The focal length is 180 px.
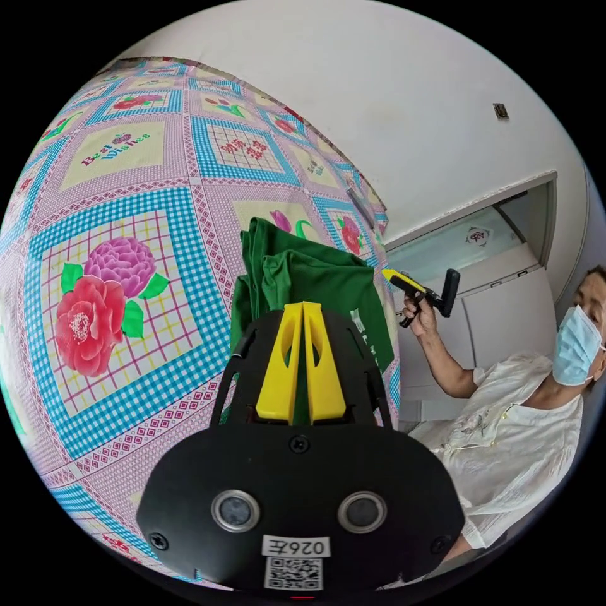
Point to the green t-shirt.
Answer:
(315, 284)

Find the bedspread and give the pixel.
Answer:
[126, 189]

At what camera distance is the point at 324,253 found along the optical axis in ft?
1.015

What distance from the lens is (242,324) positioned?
193 millimetres
